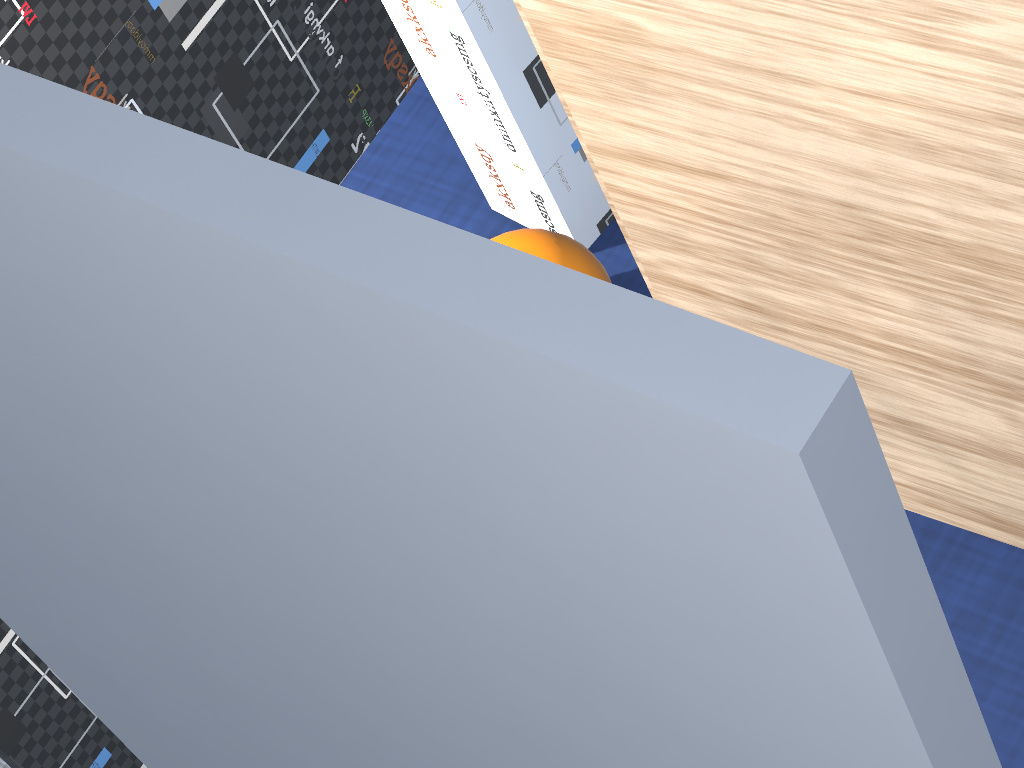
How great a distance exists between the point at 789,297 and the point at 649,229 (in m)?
0.057

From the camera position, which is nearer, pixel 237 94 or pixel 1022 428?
pixel 1022 428

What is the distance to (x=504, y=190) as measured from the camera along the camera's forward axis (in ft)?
3.758

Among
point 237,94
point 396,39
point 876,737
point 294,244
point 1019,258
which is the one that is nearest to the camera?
point 294,244

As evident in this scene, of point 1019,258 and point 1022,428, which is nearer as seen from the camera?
point 1019,258

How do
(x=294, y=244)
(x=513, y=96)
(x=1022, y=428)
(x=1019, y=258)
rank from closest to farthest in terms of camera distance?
(x=294, y=244)
(x=1019, y=258)
(x=1022, y=428)
(x=513, y=96)

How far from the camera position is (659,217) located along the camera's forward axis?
921 mm

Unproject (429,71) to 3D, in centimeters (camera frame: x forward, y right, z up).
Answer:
(109.2, -3.5, 13.3)

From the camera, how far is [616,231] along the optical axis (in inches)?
45.16

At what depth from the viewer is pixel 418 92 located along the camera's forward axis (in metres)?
1.234

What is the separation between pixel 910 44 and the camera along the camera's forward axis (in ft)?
2.453

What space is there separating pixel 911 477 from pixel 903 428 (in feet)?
0.126

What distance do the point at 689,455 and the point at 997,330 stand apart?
0.376 m

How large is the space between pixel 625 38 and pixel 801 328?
0.513ft

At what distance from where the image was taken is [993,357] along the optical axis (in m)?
0.879

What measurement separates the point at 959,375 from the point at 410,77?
799 millimetres

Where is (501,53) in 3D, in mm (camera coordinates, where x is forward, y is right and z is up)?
(1045, -4, 134)

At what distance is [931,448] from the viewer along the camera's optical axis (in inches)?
37.90

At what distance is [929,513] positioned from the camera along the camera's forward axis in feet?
3.320

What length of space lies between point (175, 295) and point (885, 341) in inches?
14.42

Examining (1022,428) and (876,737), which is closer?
(876,737)

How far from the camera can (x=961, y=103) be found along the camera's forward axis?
0.759 meters

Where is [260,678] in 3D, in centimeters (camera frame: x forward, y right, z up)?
(92.7, -9.1, -10.6)
